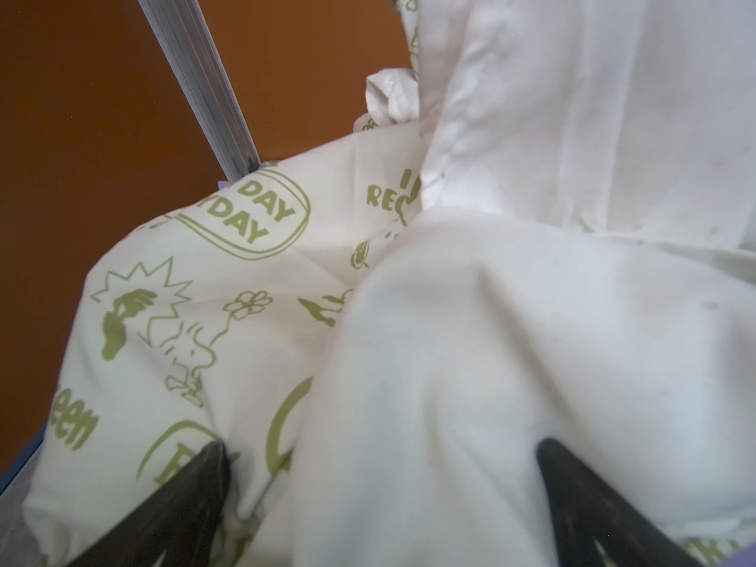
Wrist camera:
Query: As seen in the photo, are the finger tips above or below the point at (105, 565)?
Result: above
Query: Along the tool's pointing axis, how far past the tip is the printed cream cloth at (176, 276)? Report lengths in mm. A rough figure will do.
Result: 52
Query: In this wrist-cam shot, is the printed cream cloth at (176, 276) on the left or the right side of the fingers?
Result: left
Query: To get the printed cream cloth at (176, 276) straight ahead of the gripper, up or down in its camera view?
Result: up
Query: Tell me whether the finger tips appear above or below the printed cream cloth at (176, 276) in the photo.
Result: below
